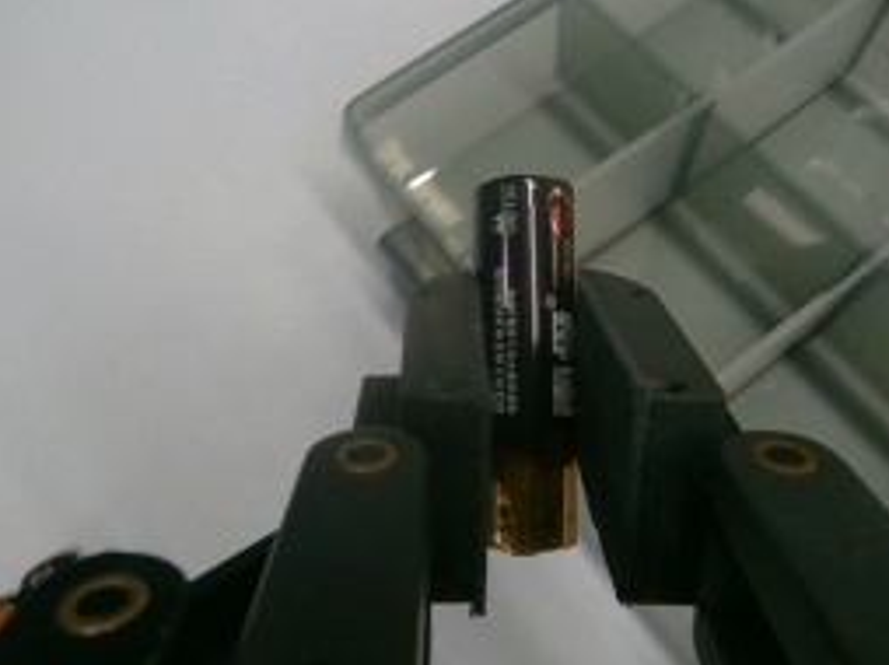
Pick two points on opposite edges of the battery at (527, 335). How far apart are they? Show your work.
Actual size ~ 4.6 cm
Opposite edges: (521, 176), (537, 550)
Size in pixels = sqrt((537 - 521)**2 + (550 - 176)**2) = 374 px
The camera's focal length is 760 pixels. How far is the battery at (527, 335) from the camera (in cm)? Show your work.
Depth = focal length * actual size / size in pixels = 760 * 4.6 / 374 = 9.3 cm
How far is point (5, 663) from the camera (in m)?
0.05
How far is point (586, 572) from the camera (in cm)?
16.9
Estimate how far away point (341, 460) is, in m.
0.07
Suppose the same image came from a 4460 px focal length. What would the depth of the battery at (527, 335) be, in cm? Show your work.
Depth = focal length * actual size / size in pixels = 4460 * 4.6 / 374 = 54.9 cm
